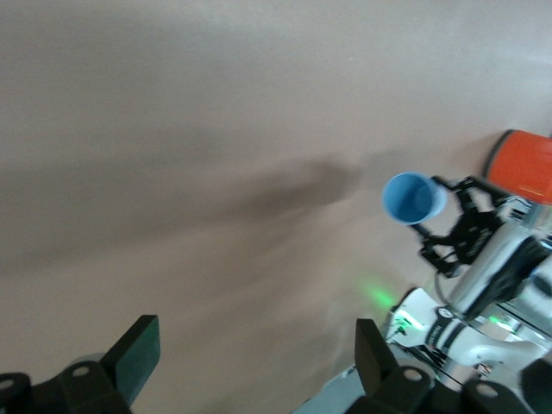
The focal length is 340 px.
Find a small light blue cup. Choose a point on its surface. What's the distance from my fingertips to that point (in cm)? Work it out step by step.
Where the fingertips would meet: pixel (257, 337), depth: about 16.4 cm
Small light blue cup: pixel (403, 204), depth: about 51.9 cm
Ahead = object depth - fingertip depth = 51.9 - 16.4 = 35.5 cm
Right of the fingertips: about 20.4 cm
Down from the fingertips: about -7.1 cm
Straight-line distance = sqrt(ahead^2 + right^2 + down^2) = sqrt(35.5^2 + 20.4^2 + (-7.1)^2) = 41.6 cm
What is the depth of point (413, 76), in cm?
59.7
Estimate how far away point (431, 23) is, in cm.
56.6
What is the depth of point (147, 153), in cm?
36.5
